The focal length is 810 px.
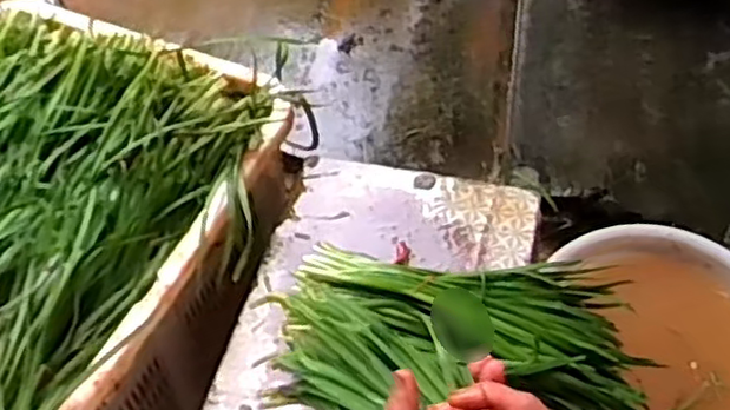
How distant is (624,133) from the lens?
151.1cm

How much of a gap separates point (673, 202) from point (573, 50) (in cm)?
43.4

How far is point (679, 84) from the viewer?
5.098 ft

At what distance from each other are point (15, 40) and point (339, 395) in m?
0.755

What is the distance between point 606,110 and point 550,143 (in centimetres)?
15.1

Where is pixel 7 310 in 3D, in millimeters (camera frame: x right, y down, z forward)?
(-368, 112, 886)

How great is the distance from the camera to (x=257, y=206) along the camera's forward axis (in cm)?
106.4

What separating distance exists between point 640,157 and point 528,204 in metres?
0.579

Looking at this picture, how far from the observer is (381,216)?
1.008 meters

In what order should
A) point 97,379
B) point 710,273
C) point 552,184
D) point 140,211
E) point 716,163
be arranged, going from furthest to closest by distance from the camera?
point 716,163 > point 552,184 > point 710,273 > point 140,211 > point 97,379

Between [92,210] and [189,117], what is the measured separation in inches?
6.04

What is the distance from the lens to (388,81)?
1.611 metres

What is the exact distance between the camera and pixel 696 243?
44.81 inches

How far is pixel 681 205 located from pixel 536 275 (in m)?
0.545

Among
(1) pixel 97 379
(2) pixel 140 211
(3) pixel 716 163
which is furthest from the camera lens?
(3) pixel 716 163

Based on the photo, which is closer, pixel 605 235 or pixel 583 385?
pixel 583 385

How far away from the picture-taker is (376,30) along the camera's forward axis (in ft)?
5.578

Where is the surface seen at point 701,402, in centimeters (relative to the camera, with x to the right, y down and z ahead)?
(45.5, 26.7, 103.8)

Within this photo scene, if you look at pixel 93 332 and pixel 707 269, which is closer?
pixel 93 332

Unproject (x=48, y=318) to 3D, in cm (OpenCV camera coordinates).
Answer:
(-32.4, 11.9, 87.6)

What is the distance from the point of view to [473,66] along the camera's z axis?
5.506ft

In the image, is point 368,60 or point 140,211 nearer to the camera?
point 140,211

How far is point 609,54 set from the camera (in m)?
1.642
